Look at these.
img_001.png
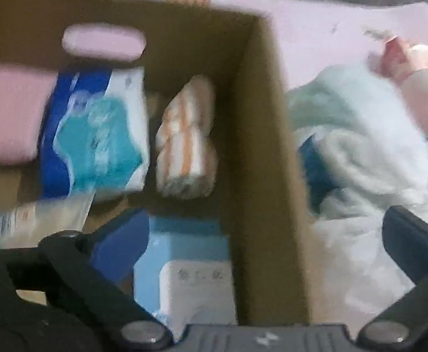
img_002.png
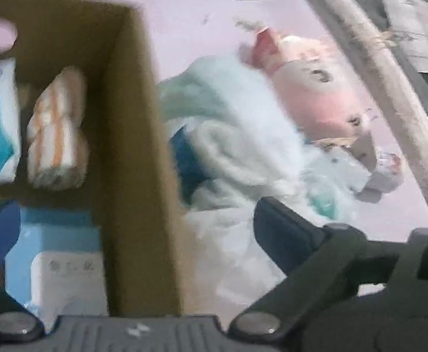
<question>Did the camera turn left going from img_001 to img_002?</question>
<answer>no</answer>
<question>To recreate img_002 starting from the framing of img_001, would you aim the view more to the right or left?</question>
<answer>right</answer>
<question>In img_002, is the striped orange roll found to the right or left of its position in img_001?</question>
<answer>left</answer>
